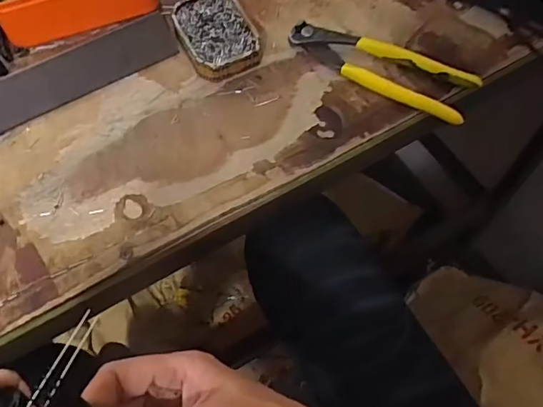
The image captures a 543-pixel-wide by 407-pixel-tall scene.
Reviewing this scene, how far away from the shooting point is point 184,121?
419mm

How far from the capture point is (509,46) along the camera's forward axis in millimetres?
441

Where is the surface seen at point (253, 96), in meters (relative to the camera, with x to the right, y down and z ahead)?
(-0.016, -0.093, 0.430)

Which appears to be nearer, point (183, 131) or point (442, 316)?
point (183, 131)

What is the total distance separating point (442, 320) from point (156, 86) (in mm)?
629

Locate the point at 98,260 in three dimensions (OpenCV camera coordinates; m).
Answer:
(-0.126, 0.041, 0.363)

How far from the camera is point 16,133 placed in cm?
41.6

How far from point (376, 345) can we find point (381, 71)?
0.23 metres

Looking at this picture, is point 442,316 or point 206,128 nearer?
point 206,128

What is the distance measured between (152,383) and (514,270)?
1023mm

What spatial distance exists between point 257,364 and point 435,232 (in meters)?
0.45

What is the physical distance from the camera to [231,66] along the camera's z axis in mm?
425

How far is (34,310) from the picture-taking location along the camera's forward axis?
0.35 meters

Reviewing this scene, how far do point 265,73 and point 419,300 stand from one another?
59.8 centimetres

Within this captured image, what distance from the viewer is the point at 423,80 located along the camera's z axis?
0.42 meters

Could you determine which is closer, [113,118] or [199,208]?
[199,208]

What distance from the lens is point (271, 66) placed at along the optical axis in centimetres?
44.3

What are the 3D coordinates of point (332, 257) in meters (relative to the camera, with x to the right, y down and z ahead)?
(0.052, 0.046, 0.423)

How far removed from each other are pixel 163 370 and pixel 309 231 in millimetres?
202

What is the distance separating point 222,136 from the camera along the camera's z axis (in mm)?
412

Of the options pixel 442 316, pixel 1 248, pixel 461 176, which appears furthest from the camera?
pixel 461 176

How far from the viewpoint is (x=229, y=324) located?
1.02m

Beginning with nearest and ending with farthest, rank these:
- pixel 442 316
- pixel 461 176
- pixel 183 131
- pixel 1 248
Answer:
pixel 1 248
pixel 183 131
pixel 442 316
pixel 461 176
